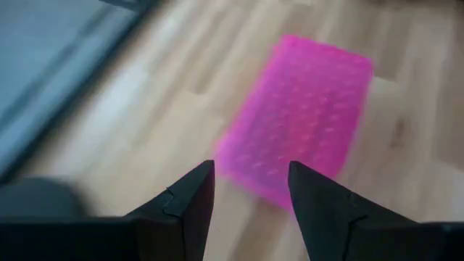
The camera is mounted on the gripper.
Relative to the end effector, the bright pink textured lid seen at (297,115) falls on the right.
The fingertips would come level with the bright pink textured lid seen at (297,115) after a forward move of 152 millimetres.
